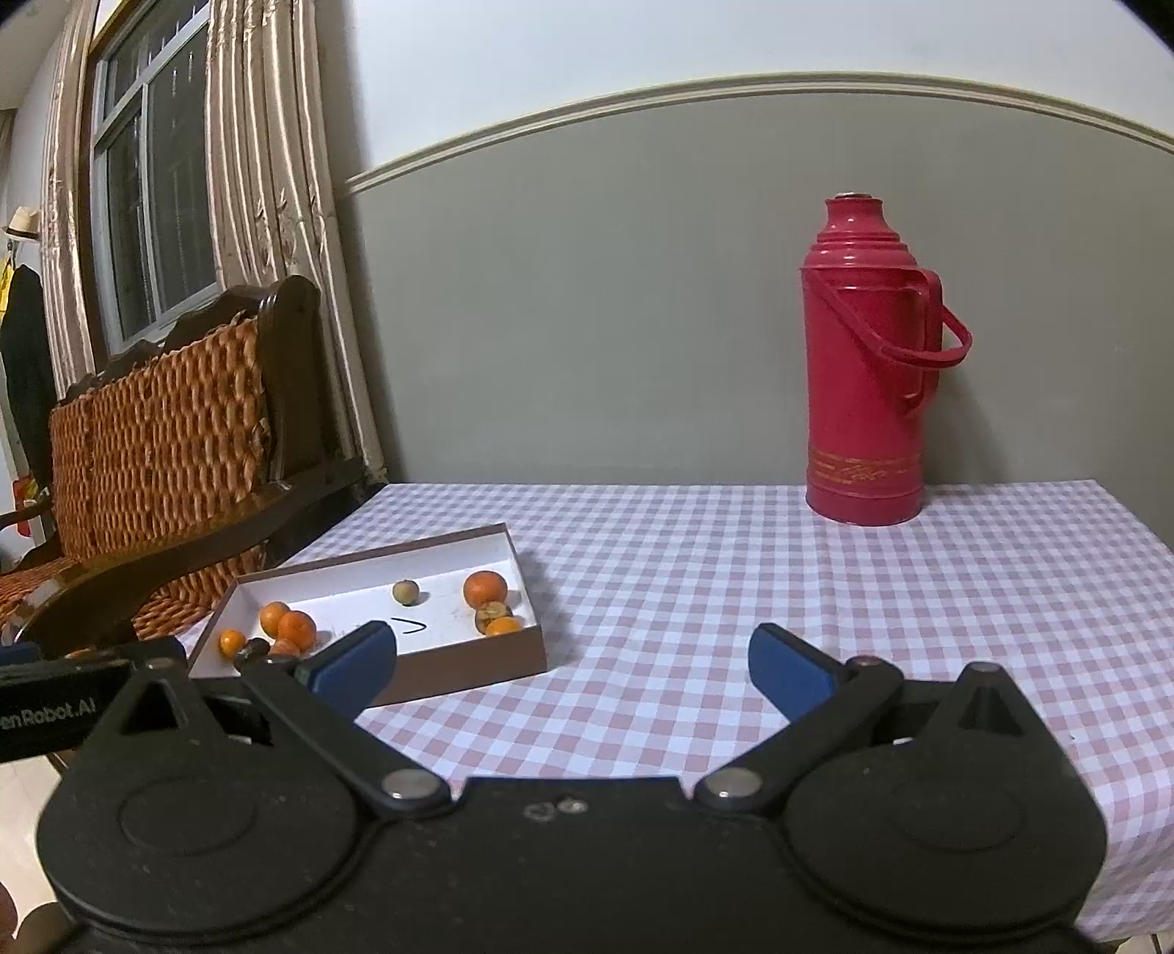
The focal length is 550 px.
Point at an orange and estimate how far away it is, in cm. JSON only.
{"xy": [483, 588], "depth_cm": 50.0}
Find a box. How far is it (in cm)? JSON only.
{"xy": [340, 591], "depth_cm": 57.2}
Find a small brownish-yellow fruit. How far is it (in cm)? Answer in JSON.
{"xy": [405, 591], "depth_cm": 53.3}
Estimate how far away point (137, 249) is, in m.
1.398
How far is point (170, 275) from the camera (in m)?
1.239
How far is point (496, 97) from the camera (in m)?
0.680
